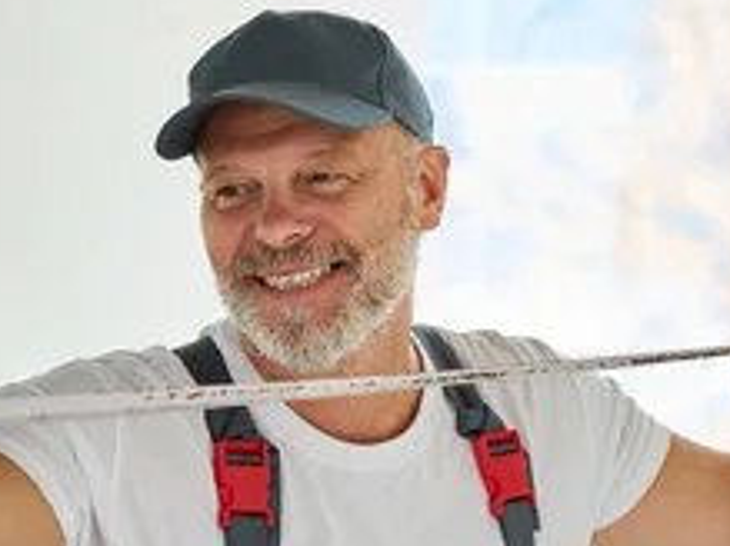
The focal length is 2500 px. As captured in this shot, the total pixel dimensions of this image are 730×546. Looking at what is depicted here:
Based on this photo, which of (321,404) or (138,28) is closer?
(321,404)

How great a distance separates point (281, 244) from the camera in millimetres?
2419

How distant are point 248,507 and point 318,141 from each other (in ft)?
1.35

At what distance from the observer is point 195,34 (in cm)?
565

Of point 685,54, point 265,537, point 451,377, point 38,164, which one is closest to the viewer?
point 451,377

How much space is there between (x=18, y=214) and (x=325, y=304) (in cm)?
318

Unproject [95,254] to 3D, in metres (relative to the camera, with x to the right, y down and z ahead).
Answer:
(-0.59, -0.04, 5.59)

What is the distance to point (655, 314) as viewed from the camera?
681 centimetres

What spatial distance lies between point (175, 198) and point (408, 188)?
317 centimetres

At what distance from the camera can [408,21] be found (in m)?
5.93

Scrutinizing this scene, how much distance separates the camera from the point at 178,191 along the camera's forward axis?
18.6 feet

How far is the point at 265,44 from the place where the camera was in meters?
2.42

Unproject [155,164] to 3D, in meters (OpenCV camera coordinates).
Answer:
(-0.46, -0.24, 5.62)

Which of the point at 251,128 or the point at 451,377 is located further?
the point at 251,128

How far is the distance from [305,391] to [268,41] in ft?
3.80

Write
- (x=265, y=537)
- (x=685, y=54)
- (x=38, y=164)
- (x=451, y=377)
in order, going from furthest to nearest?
(x=685, y=54)
(x=38, y=164)
(x=265, y=537)
(x=451, y=377)

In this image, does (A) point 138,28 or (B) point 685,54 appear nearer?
(A) point 138,28

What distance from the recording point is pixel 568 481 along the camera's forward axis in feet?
7.89

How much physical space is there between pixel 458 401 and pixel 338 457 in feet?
0.48

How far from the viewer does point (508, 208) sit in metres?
6.46

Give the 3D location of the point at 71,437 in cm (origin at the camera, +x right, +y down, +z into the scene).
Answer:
(-25, 14, 217)

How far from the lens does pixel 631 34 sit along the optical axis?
21.9 ft

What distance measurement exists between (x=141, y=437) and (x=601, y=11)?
457 centimetres
